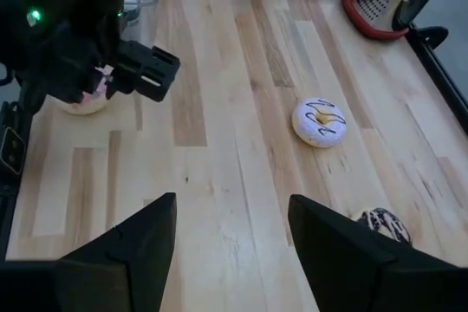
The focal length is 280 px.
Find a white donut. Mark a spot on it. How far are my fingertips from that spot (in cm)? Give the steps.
Where the fingertips would meet: pixel (234, 206), depth ≈ 10.9 cm
White donut: pixel (317, 117), depth ≈ 43.1 cm
Ahead = object depth - fingertip depth = 43.1 - 10.9 = 32.2 cm
Right of the fingertips ≈ 15.9 cm
Down from the fingertips ≈ -8.1 cm
Total distance = √(ahead² + right² + down²) = √(32.2² + 15.9² + (-8.1)²) = 36.8 cm
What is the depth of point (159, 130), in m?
0.398
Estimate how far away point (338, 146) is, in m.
0.446
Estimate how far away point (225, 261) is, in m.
0.332
